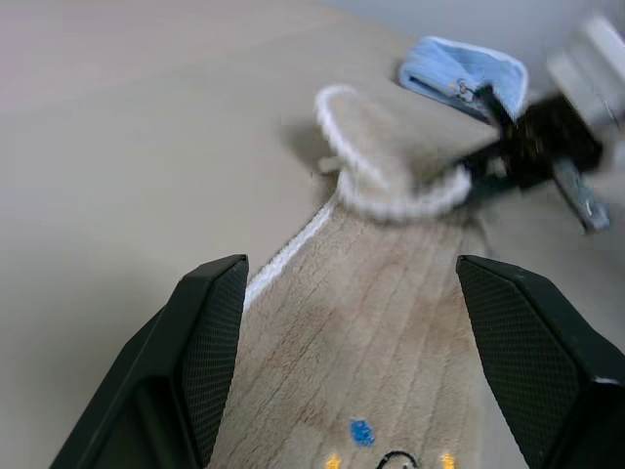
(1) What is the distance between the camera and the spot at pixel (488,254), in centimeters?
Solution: 25.9
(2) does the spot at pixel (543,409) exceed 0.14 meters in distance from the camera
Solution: No.
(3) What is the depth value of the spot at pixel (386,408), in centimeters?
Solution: 16.4
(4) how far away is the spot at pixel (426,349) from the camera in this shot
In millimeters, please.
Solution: 191
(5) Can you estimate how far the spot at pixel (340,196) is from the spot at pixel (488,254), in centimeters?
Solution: 10.8
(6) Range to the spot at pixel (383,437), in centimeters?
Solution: 15.5
